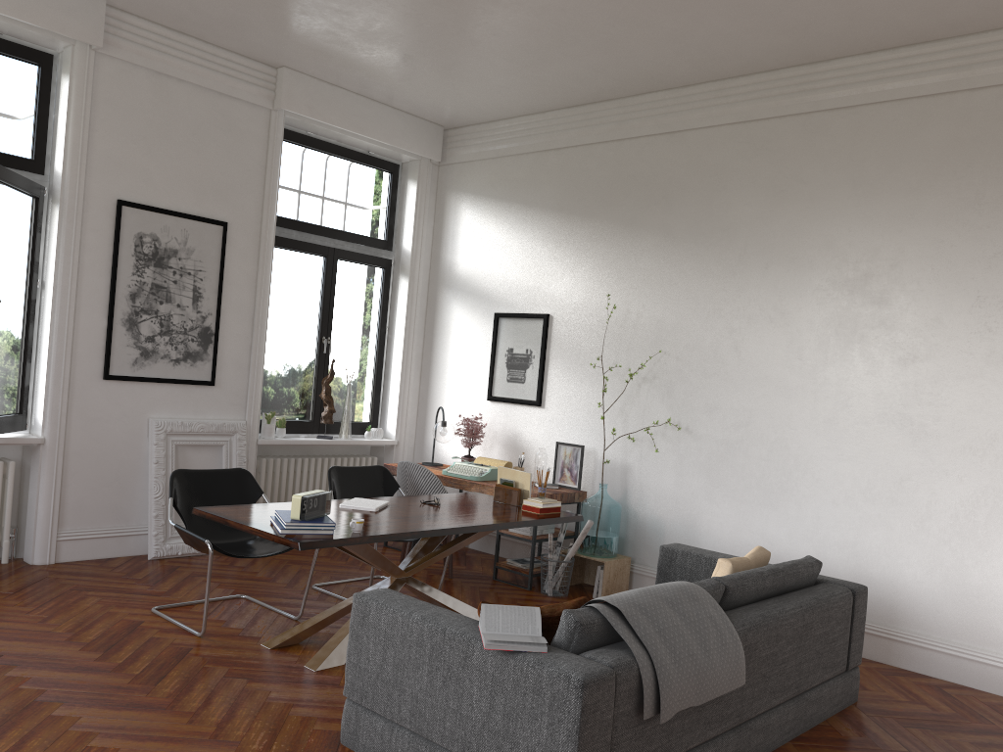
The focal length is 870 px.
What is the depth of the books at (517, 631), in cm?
320.2
